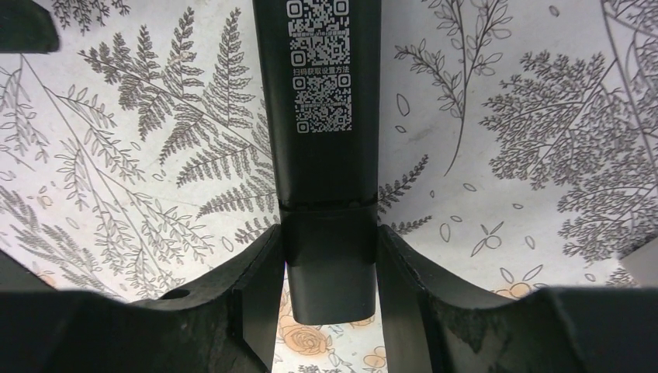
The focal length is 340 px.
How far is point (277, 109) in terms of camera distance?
4.46 inches

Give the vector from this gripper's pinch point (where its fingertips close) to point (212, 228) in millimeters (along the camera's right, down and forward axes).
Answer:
(-59, 1, 18)

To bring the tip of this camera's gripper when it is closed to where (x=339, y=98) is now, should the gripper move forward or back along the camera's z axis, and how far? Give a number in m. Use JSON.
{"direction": "back", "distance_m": 0.038}

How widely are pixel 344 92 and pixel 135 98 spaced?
0.092 meters

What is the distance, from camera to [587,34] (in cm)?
10.5

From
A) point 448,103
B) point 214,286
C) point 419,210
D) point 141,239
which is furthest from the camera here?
point 141,239

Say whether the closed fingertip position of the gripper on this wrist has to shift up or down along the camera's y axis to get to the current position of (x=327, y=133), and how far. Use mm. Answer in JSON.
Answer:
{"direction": "up", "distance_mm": 38}

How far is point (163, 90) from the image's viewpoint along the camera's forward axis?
13.7 centimetres

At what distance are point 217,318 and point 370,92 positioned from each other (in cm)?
8.4

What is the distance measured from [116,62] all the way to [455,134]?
0.138m

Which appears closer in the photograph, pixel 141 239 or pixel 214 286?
pixel 214 286

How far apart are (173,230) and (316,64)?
0.118 meters

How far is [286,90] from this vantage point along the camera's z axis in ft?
0.361

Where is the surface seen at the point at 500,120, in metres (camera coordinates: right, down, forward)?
(0.061, -0.026, 0.122)

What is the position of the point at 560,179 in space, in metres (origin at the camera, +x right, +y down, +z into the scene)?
(0.088, -0.004, 0.128)

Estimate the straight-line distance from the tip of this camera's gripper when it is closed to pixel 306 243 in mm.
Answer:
17

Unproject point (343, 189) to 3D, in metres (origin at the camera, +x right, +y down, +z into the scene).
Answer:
(0.004, 0.000, 0.126)

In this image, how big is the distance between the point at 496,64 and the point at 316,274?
10.4 centimetres

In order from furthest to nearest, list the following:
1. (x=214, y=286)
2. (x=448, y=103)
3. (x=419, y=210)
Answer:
(x=419, y=210), (x=448, y=103), (x=214, y=286)

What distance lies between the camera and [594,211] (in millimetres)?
132

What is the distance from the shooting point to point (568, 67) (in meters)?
0.110

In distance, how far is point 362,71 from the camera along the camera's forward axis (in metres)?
0.109

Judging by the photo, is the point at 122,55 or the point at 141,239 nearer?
the point at 122,55

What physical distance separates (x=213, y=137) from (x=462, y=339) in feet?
0.410

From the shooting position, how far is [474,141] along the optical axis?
12.6 centimetres

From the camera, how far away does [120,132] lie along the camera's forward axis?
0.492ft
